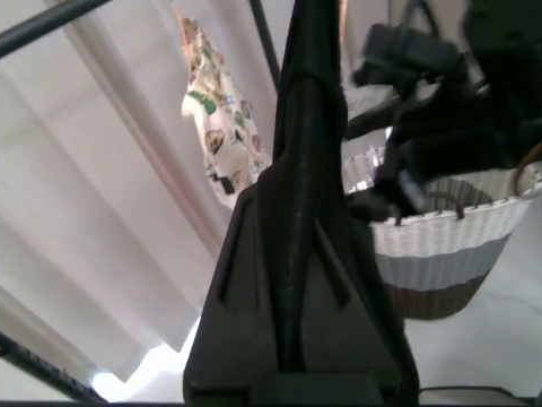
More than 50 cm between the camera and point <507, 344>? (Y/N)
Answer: Y
